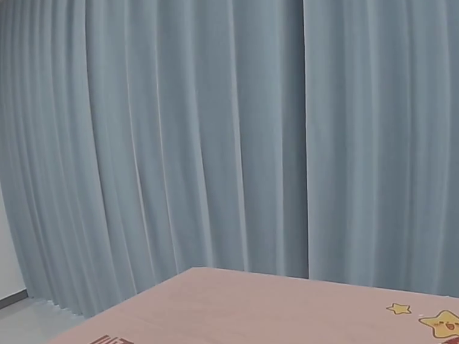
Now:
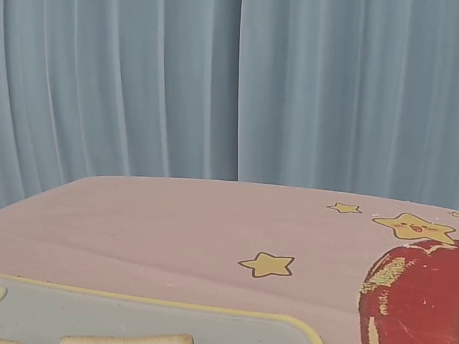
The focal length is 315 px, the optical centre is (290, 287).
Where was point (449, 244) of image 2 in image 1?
out of view
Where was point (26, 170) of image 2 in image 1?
[114, 235]
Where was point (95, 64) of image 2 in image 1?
[177, 149]
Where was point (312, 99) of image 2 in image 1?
[370, 186]
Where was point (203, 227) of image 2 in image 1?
[303, 330]
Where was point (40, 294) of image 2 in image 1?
out of view
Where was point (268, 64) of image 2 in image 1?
[331, 157]
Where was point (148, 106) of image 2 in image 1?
[227, 189]
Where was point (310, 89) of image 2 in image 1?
[368, 177]
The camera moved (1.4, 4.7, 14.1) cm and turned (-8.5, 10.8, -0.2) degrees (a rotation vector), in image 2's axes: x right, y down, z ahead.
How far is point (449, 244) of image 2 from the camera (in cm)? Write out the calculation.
Same point in image 1: out of view, so can't triangulate
Depth by eye ≈ 25.8 cm
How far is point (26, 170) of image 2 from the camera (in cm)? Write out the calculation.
Same point in image 1: (114, 235)
Lens distortion: too large to triangulate
Depth by eye ≈ 112.2 cm
